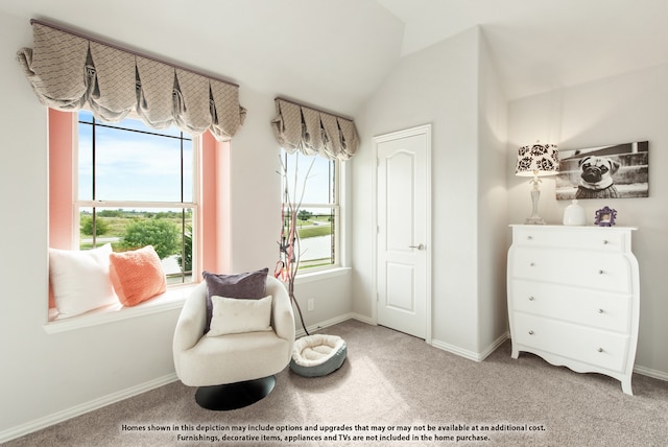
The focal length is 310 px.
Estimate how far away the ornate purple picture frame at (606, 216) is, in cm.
245.7
